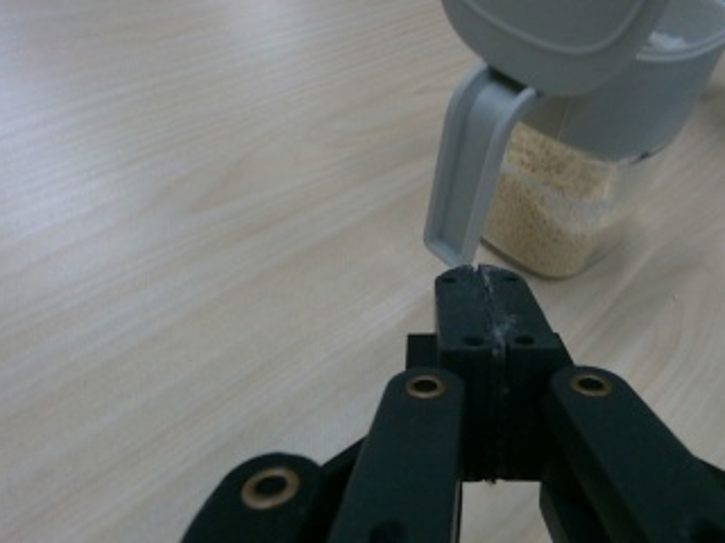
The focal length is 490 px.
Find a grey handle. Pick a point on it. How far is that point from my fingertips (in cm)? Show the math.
Where the fingertips would meet: at (479, 304), depth ≈ 11.4 cm
Grey handle: at (492, 100), depth ≈ 15.5 cm
Ahead = object depth − fingertip depth = 15.5 − 11.4 = 4.1 cm
Right of the fingertips ≈ 0.8 cm
Down from the fingertips ≈ -6.2 cm
Straight-line distance = √(ahead² + right² + down²) = √(4.1² + 0.8² + (-6.2)²) = 7.5 cm
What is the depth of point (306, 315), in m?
0.198
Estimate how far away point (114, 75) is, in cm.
29.9
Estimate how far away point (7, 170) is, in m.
0.235
